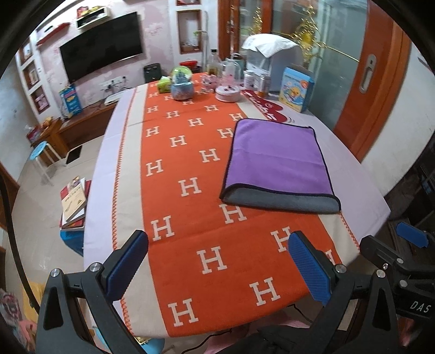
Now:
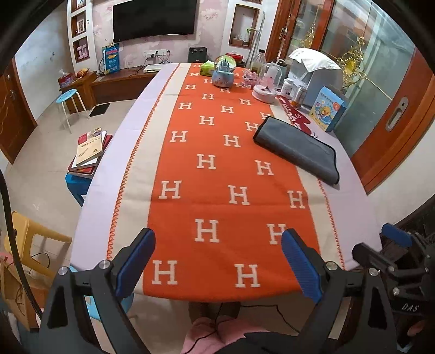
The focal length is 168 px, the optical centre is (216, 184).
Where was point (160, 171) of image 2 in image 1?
[146, 212]
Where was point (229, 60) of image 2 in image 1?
[183, 71]
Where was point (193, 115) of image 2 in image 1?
[163, 139]
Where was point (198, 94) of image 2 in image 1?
[162, 114]
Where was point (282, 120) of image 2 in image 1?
[254, 117]
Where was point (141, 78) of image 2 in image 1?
[105, 112]
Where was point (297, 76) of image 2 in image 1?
[256, 65]
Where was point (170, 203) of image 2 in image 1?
[166, 242]
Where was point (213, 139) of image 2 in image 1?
[190, 160]
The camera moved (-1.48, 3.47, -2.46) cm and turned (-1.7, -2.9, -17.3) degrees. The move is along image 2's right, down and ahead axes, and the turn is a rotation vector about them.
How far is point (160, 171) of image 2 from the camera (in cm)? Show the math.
In image 1: (146, 212)
Lens distortion: too large to triangulate
Depth ~ 38.2 cm
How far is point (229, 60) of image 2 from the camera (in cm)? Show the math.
In image 1: (183, 71)
Lens distortion: too large to triangulate
Depth ~ 59.5 cm
